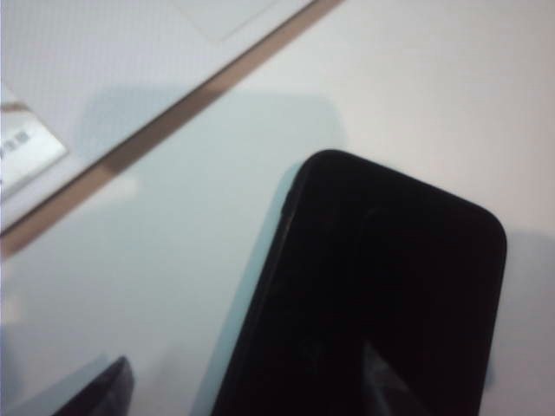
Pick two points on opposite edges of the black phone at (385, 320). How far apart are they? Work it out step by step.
Real size ≈ 8.1 cm
Edge pixels: (260, 277), (487, 356)
Size in the image = √((487 - 260)² + (356 - 277)²) = 240 px
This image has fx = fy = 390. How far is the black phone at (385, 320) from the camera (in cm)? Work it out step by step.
Distance from the camera = focal length · real size / size in the image = 390 · 8.1 / 240 = 13.2 cm
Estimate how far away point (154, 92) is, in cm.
12.3
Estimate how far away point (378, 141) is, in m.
0.144
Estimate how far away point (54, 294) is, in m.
0.113
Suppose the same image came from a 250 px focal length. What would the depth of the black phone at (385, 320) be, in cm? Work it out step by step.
Distance from the camera = focal length · real size / size in the image = 250 · 8.1 / 240 = 8.4 cm
